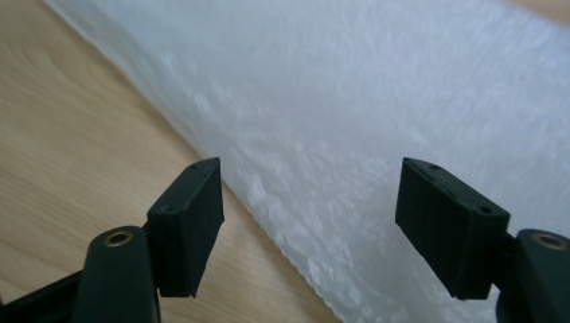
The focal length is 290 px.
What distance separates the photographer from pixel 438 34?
200 mm

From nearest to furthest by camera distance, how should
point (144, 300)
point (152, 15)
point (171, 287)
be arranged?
1. point (144, 300)
2. point (171, 287)
3. point (152, 15)

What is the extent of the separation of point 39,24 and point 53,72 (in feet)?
0.192

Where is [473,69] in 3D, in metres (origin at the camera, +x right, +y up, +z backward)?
(0.120, 0.058, -0.184)

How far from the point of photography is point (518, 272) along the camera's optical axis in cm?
6.1

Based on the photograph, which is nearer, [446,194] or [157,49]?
[446,194]

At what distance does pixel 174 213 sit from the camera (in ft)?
0.229

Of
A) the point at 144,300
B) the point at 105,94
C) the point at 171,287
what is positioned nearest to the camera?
the point at 144,300

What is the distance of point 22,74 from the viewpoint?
7.19 inches

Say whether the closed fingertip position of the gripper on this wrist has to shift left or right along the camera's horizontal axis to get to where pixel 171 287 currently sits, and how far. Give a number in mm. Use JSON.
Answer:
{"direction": "left", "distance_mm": 37}

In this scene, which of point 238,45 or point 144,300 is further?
point 238,45

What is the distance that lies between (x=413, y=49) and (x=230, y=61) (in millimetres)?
121

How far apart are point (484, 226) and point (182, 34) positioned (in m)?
0.207

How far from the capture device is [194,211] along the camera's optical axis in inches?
3.08

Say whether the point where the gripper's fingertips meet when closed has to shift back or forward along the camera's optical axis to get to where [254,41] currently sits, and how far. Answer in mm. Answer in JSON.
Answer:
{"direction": "forward", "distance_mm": 87}

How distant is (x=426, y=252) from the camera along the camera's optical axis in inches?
3.49

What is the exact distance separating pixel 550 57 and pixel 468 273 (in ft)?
0.643

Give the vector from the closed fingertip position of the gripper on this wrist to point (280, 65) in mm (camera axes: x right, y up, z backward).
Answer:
(-11, 68, -75)

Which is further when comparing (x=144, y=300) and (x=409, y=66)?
(x=409, y=66)

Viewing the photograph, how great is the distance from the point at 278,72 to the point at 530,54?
16.4 cm

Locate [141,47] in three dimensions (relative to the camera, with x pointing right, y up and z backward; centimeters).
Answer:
(-9.6, 7.6, -19.6)

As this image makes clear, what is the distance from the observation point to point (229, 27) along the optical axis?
207 millimetres

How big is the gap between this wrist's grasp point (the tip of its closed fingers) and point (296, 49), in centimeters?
11.6

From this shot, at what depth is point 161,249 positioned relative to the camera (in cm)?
7.1

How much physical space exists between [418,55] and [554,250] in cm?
15.9

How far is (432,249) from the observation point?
86 mm

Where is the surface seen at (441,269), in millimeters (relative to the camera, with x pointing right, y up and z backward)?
(44, -30, -81)
